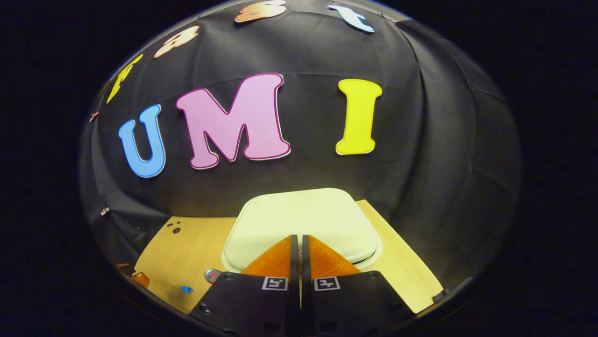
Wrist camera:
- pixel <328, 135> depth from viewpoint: 45.2 cm
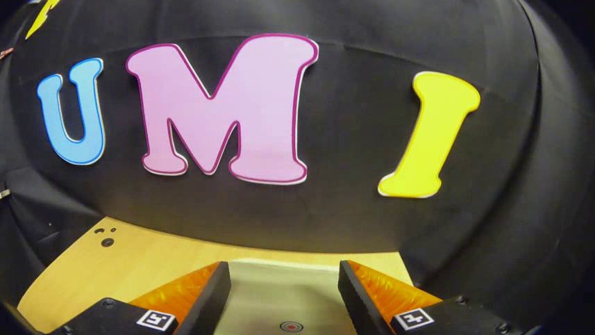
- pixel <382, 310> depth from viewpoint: 7.7 cm
